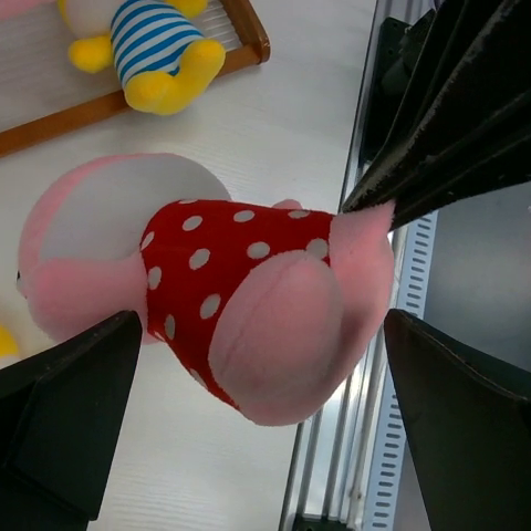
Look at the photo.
Is the blue-striped toy currently to the right of your hand? Return a boolean.
false
As pictured, is the blue-striped shirt near (153, 33) to the left or the right of the gripper fingers?
left
